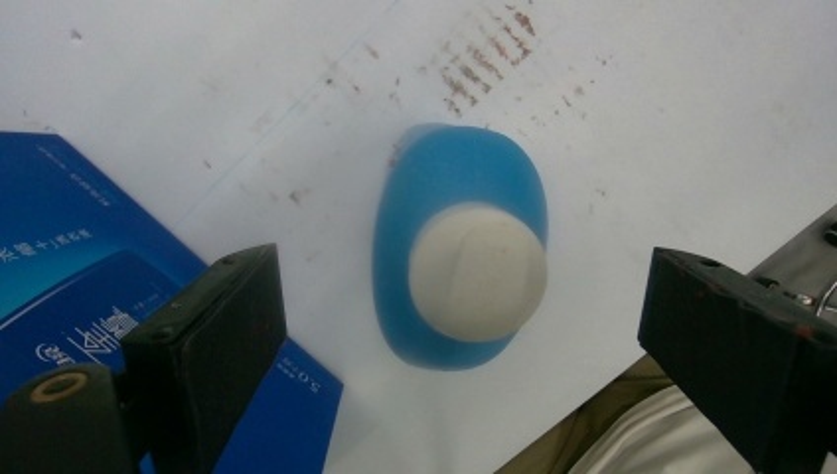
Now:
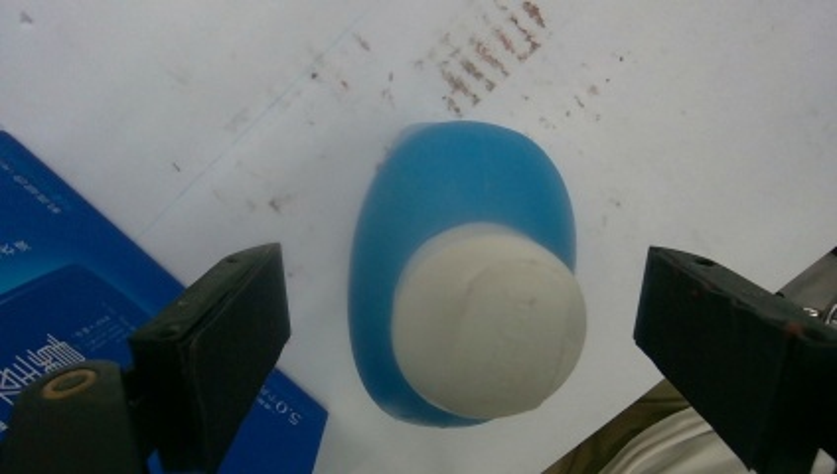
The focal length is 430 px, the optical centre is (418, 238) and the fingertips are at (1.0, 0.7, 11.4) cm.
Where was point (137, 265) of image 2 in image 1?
[175, 252]
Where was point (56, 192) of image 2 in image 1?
[104, 188]
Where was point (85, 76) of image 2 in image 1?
[127, 84]
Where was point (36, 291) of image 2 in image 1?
[99, 271]
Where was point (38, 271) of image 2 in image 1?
[98, 256]
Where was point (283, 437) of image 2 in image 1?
[305, 402]
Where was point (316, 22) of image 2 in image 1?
[331, 34]
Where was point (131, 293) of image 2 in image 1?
[172, 275]
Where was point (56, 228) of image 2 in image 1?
[107, 219]
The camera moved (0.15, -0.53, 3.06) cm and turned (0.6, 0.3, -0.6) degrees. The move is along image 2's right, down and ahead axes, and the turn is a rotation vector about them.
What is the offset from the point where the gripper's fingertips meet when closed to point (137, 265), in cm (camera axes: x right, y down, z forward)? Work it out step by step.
In image 1: (175, 252)
Lens distortion: small
Without the rotation = (175, 252) rotated by (-0.6, -0.3, 0.6) degrees = (172, 254)
Disparity in x = 172 − 137 = 35 px
Pixels from centre = 172 − 418 = -246 px
Depth = (focal length × move right − pixels from centre × move ahead) / disparity = (430 × 0.15 − (-246) × 3.06) / 35 = (64.5 − (-752.76)) / 35 = 817.26 / 35 = 23.4 cm
Right of the camera ≈ -15.5 cm
Down from the camera ≈ 1.5 cm
From the fingertips = (right, down, depth) − fingertips = (-15.5, 1.5, 23.4) − (1.0, 0.7, 11.4) = (-16.5, 0.8, 12.0) cm
Would closing now pinch that exact spot? no
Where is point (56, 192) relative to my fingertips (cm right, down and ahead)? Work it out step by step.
In image 1: (104, 188)
Lens distortion: small
Without the rotation = (104, 188) rotated by (-0.6, -0.3, 0.6) degrees = (101, 189)
Disparity in x = 101 − 56 = 45 px
Pixels from centre = 101 − 418 = -317 px
Depth = (focal length × move right − pixels from centre × move ahead) / disparity = (430 × 0.15 − (-317) × 3.06) / 45 = (64.5 − (-970.02)) / 45 = 1034.52 / 45 = 23.0 cm
Right of the camera ≈ -19.6 cm
Down from the camera ≈ -2.5 cm
From the fingertips = (right, down, depth) − fingertips = (-19.6, -2.5, 23.0) − (1.0, 0.7, 11.4) = (-20.6, -3.2, 11.6) cm
Would closing now pinch that exact spot? no
